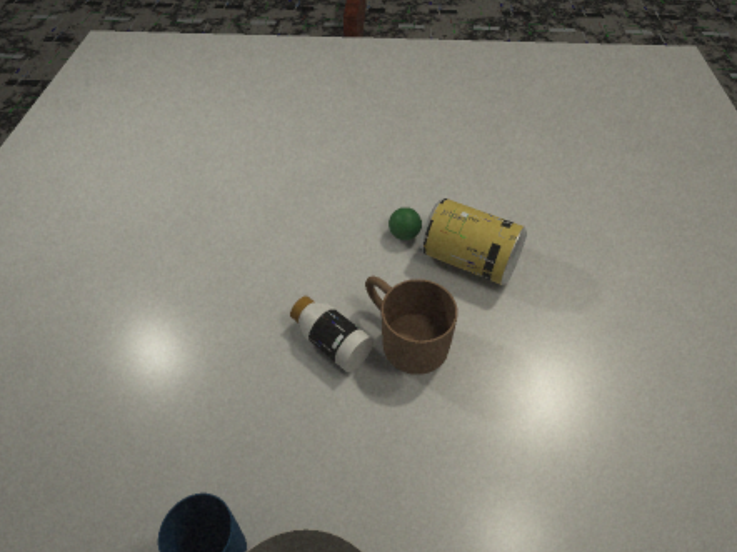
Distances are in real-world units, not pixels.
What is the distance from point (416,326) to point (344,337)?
about 9.3 cm

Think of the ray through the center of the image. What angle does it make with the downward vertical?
about 38°

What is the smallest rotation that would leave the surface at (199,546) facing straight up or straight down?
about 1°

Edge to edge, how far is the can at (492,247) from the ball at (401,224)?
about 1.5 cm

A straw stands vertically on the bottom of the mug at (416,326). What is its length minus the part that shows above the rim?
about 6.0 cm

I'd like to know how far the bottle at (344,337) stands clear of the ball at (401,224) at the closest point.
about 13.7 cm

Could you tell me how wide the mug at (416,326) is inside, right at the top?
about 7.4 cm

